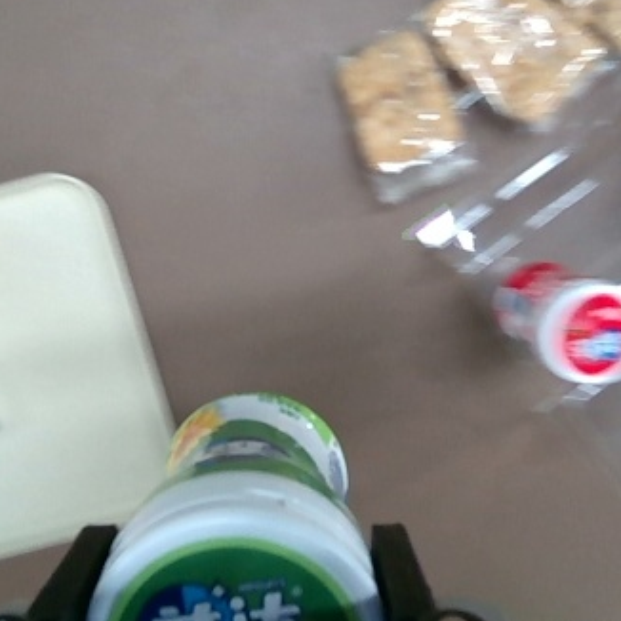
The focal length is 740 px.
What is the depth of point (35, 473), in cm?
55.8
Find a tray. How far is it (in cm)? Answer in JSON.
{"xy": [42, 395], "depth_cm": 54.7}
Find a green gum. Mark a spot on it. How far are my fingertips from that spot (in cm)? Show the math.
Where the fingertips would meet: pixel (250, 552), depth ≈ 15.5 cm
Green gum: pixel (240, 606), depth ≈ 12.5 cm
Ahead = object depth - fingertip depth = 12.5 - 15.5 = -3.0 cm
Right of the fingertips ≈ 0.0 cm
Down from the fingertips ≈ -0.1 cm
Total distance = √(ahead² + right² + down²) = √((-3.0)² + 0.0² + (-0.1)²) = 3.0 cm
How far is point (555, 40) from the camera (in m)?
0.471
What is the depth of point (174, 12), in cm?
50.3
